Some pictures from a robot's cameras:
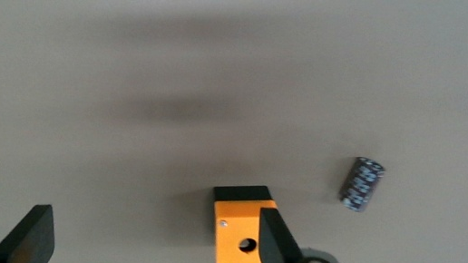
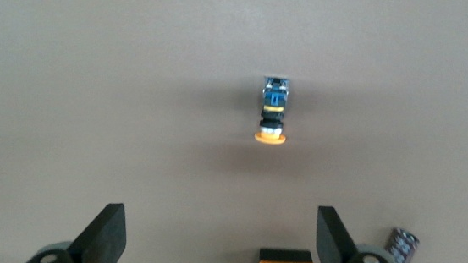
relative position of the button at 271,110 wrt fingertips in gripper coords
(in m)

0.044 meters right, 0.015 meters up, 0.227 meters forward

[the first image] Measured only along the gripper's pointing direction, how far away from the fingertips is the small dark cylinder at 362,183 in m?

0.245 meters

